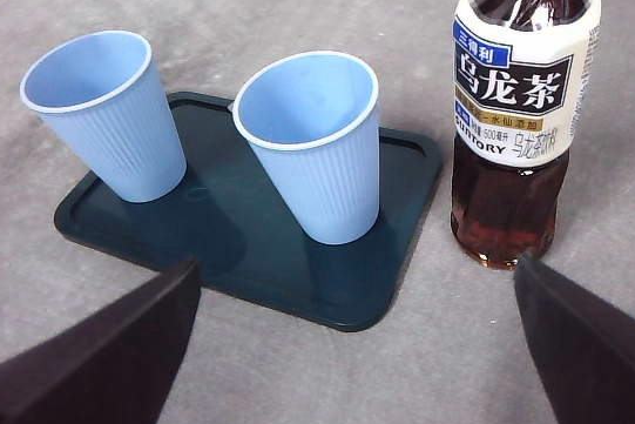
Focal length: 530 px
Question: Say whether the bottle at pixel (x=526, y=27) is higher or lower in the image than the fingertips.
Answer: Higher

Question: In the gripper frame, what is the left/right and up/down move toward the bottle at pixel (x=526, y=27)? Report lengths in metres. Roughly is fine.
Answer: 0.06 to the right / 0.04 up

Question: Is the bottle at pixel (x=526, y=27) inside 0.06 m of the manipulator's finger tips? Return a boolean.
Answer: False

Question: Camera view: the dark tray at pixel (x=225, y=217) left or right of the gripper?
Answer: left

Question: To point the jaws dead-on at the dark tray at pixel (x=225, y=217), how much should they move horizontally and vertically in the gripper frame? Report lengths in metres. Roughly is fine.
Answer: 0.09 to the left / 0.11 down

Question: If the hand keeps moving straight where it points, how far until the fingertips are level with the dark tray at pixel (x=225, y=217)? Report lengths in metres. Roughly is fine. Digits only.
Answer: 0.23

